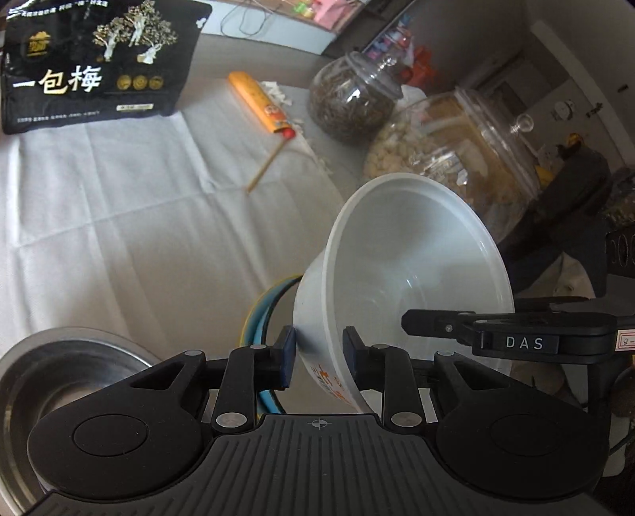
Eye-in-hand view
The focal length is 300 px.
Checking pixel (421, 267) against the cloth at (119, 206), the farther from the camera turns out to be the cloth at (119, 206).
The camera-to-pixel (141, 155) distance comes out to 27.7cm.
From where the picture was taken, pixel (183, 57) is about 25.6cm away.
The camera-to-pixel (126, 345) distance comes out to 15.0cm.
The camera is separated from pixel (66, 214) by 20.2cm.
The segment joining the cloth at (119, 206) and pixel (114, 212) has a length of 1.0cm.
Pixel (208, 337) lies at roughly 24.6cm from the camera.
